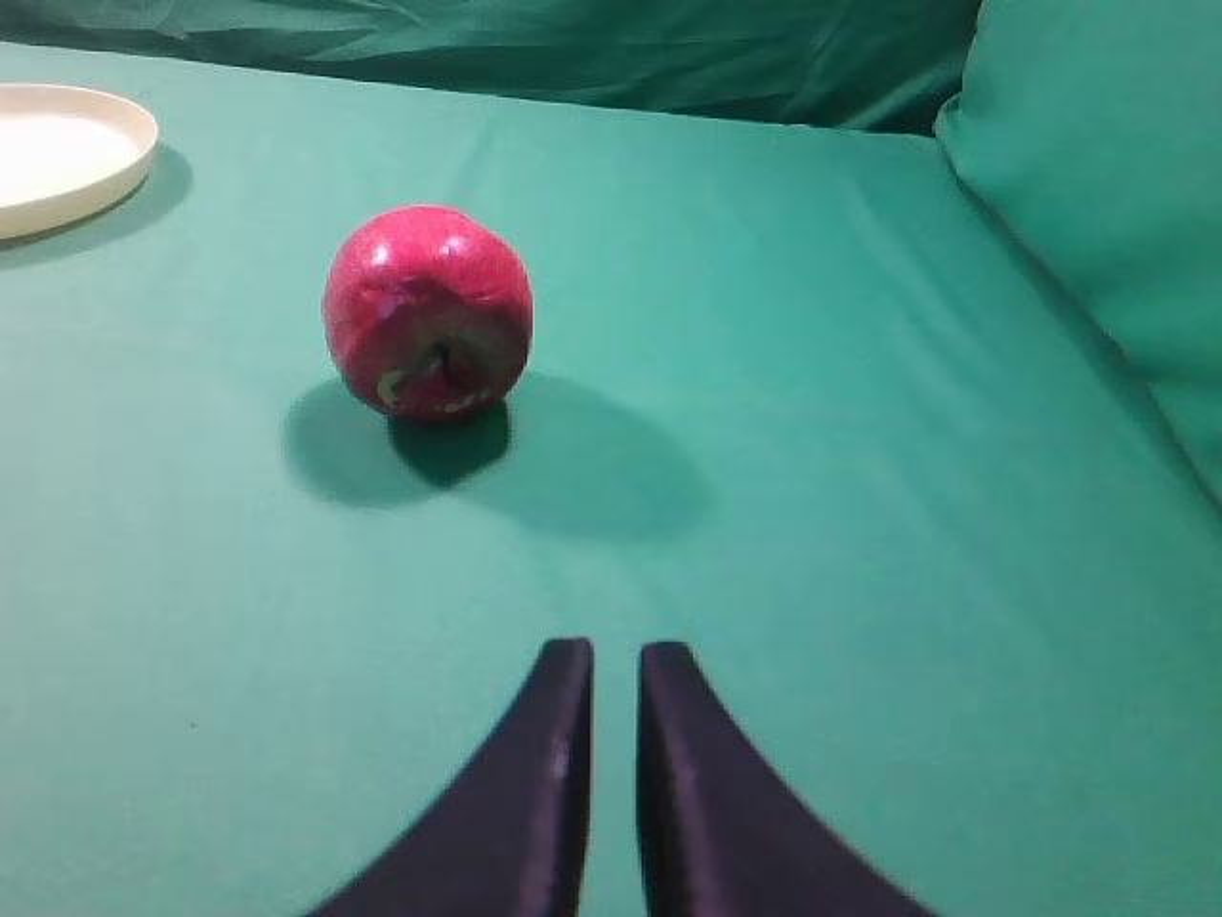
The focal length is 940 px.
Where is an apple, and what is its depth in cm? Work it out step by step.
Position in the image: (426, 312)
Edges: (427, 205), (427, 419)
Apparent span = 419 - 205 = 214 px
Physical span ~ 7.8 cm
Distance = focal length * physical span / apparent span = 940 * 7.8 / 214 = 34.3 cm
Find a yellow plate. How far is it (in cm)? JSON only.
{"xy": [86, 172], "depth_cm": 51.4}
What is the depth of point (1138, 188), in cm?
40.5
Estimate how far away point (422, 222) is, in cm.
33.9
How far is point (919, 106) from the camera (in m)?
0.668
